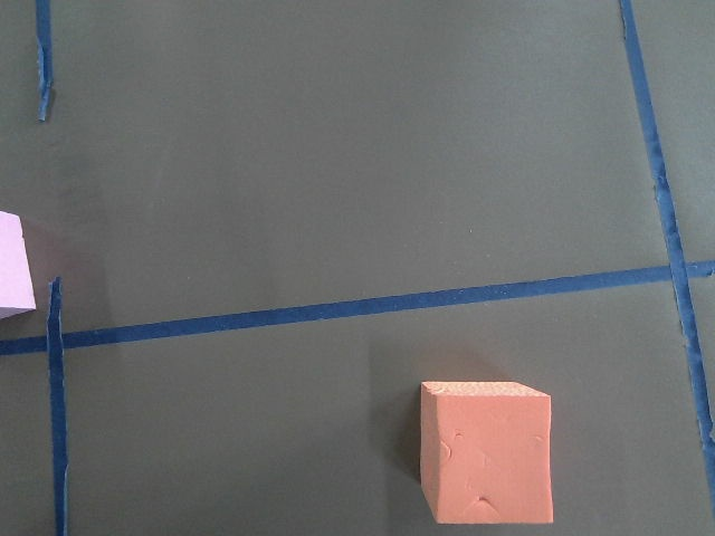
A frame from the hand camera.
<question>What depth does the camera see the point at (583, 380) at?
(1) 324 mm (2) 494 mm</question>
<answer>(1)</answer>
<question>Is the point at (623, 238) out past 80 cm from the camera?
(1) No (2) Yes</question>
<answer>(1)</answer>
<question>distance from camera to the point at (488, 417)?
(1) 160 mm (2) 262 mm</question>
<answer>(2)</answer>
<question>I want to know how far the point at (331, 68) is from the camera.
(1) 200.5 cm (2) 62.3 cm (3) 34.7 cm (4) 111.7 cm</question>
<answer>(3)</answer>
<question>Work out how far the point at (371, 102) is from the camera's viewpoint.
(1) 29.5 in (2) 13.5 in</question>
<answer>(2)</answer>
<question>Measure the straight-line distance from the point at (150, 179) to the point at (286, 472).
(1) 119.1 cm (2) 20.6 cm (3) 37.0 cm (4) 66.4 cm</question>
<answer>(2)</answer>
